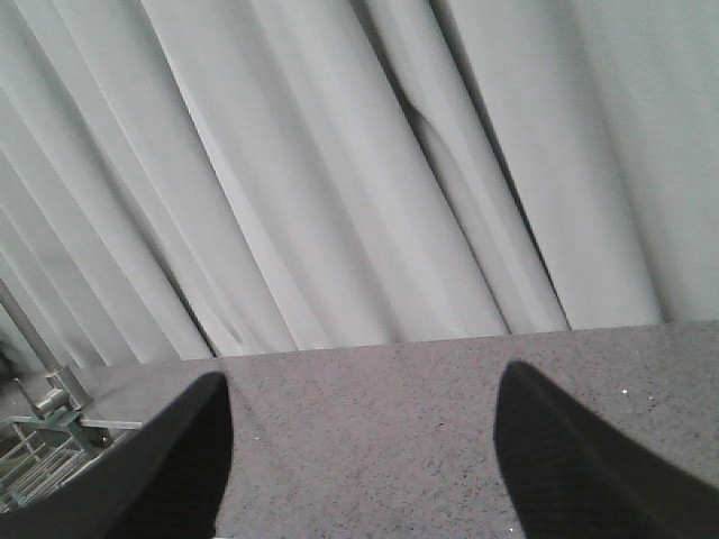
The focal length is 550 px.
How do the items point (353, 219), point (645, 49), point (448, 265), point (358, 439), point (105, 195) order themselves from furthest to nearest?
point (105, 195)
point (353, 219)
point (448, 265)
point (358, 439)
point (645, 49)

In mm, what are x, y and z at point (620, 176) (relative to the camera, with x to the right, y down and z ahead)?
(253, -80, 545)

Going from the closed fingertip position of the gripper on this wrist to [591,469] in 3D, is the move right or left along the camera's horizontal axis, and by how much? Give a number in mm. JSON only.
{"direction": "right", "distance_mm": 30}

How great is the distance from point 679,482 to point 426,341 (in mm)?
688

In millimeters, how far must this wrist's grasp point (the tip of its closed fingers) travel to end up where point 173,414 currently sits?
41

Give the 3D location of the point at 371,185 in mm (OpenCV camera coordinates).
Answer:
(9, -88, 674)

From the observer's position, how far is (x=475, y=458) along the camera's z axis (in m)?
0.510

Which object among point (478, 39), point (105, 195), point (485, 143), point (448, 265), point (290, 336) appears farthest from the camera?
point (105, 195)

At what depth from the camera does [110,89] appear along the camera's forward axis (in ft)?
2.579

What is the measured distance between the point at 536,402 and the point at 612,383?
1.588 ft

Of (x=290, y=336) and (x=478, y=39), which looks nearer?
(x=478, y=39)

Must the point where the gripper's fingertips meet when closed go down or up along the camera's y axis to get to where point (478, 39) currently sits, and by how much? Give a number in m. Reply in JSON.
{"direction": "up", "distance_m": 0.239}

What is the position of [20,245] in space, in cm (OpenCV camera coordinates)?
(-76.1, -2.8, 123.3)

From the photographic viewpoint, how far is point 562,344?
61.2 cm

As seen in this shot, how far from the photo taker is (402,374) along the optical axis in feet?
2.302

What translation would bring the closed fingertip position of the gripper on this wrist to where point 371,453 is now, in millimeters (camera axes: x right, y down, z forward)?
(7, 175, 467)

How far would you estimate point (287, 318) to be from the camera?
2.887 ft

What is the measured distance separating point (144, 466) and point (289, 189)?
669 mm

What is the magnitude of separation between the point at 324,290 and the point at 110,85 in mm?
417

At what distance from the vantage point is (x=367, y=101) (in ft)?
2.016

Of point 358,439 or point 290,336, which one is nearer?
point 358,439

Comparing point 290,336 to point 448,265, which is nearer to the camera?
point 448,265

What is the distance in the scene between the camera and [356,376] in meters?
0.748

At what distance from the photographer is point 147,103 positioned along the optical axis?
780mm

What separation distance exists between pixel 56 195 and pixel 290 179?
0.578 metres

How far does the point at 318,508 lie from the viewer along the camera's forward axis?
1.780 ft

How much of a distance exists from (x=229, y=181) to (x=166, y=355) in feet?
1.749
